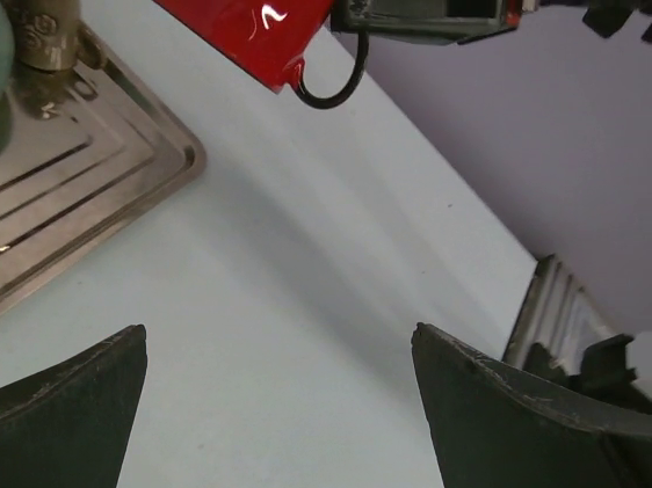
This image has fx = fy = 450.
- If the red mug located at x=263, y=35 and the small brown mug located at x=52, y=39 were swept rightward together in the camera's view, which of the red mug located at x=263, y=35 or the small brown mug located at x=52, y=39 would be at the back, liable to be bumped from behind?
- the small brown mug
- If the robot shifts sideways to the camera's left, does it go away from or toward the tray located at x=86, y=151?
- toward
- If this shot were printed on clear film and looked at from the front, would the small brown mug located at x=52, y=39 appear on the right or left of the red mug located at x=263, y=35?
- left
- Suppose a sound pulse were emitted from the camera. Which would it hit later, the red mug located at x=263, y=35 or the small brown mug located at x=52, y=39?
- the small brown mug
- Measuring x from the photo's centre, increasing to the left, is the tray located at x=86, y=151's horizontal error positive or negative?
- positive
